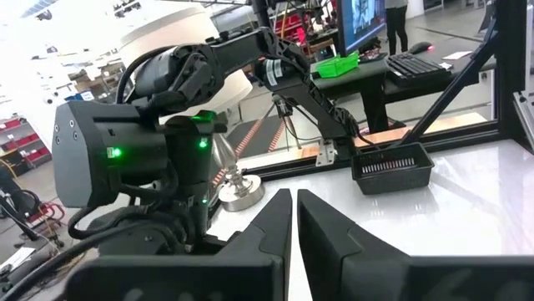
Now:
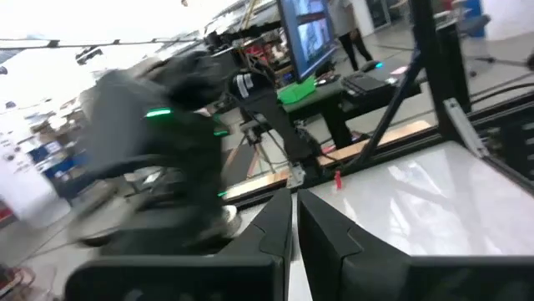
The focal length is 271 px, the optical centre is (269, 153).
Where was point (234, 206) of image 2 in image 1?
[257, 177]
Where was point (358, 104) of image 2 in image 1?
[403, 88]
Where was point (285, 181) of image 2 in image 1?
[315, 157]
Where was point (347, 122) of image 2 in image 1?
[387, 105]
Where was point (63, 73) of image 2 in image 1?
[102, 24]
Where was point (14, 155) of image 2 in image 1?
[53, 99]
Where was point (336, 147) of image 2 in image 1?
[370, 131]
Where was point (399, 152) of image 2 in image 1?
[445, 144]
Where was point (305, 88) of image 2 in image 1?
[348, 63]
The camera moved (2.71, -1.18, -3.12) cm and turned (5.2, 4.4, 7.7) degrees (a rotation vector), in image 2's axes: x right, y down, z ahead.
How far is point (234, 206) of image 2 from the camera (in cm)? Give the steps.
Match in image 1: (257, 177)
Lens distortion: small
Without the rotation = (257, 177) rotated by (-5.2, -4.4, -7.7) degrees = (241, 205)
Parallax in x = 241 - 234 = 7 px, too small to triangulate
Depth by eye ~ 80.2 cm
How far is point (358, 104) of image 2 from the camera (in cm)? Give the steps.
Match in image 1: (403, 88)
Lens distortion: small
Without the rotation = (403, 88) rotated by (-5.2, -4.4, -7.7) degrees = (368, 100)
Parallax in x = 368 - 358 = 10 px
Pixels from centre = 368 - 269 = 99 px
Depth = (focal length * move right - pixels from centre * move ahead) / parallax = (271 * 2.71 - 99 * (-3.12)) / 10 = (734.41 - (-308.88)) / 10 = 1043.29 / 10 = 104.3 cm
